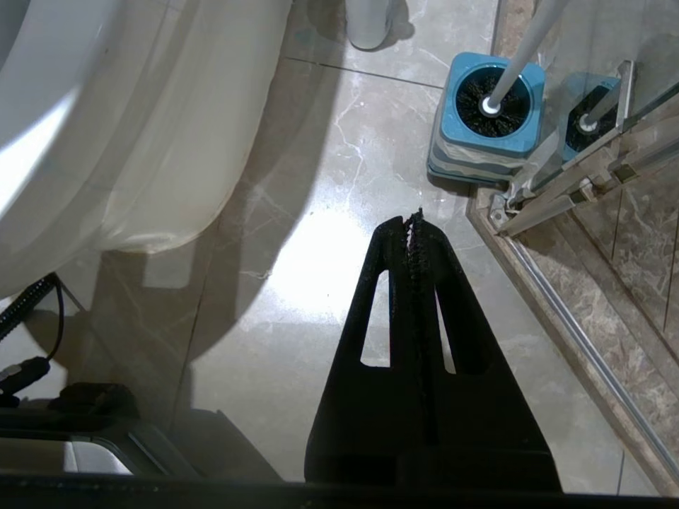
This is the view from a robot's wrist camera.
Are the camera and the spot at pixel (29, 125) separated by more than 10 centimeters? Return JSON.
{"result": true}
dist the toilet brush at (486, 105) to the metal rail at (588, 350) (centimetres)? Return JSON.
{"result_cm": 31}
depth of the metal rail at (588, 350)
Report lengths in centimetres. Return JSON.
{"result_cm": 53}
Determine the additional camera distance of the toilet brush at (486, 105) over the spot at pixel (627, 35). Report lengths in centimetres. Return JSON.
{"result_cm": 16}
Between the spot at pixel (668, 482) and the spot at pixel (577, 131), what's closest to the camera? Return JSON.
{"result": "spot at pixel (577, 131)"}
